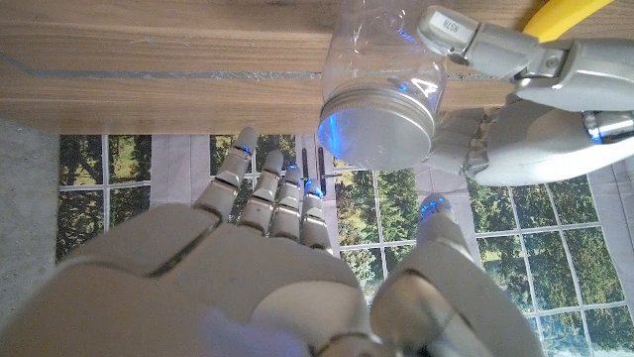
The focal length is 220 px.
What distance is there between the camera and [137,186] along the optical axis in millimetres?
576

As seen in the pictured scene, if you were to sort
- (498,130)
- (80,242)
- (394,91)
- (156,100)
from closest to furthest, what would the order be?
(394,91), (498,130), (156,100), (80,242)

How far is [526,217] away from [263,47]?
0.764 metres

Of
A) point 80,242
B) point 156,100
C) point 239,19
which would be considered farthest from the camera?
point 80,242

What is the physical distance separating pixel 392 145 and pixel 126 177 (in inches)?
27.51

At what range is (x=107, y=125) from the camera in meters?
0.510

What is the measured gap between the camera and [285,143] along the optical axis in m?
0.607

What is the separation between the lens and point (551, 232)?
61.0cm

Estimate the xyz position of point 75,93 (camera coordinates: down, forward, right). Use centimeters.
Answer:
(-14.9, 38.5, -42.5)

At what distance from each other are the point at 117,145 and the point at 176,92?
346mm

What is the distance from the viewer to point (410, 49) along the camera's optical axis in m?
0.148

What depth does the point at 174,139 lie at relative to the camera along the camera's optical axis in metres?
0.590

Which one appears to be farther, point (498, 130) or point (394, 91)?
point (498, 130)

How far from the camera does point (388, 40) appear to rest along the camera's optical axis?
15.1 cm

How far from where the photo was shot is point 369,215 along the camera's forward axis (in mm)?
595

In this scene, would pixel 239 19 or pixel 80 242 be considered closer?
pixel 239 19

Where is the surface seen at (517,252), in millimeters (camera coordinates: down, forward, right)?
(164, 599, 532)

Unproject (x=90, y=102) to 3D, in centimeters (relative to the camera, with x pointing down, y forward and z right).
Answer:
(-14.4, 41.1, -42.7)

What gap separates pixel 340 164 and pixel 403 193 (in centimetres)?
19.0

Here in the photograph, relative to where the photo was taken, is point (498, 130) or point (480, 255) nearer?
point (498, 130)

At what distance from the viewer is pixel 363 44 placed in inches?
6.03

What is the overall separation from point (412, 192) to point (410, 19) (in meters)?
0.514

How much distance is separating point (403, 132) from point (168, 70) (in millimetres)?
365
